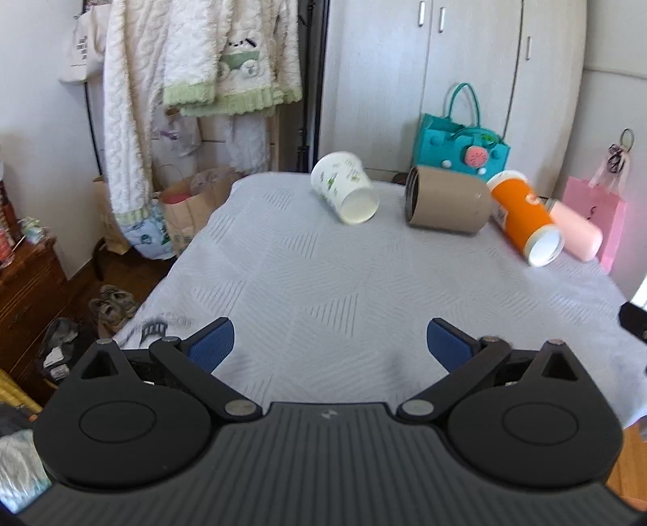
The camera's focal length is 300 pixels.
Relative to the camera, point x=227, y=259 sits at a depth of 12 inches.
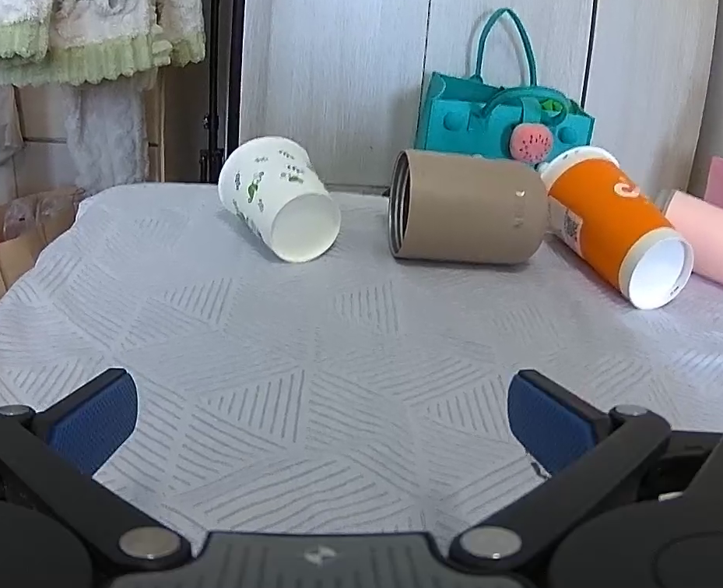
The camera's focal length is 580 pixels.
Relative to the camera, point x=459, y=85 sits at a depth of 40 inches.
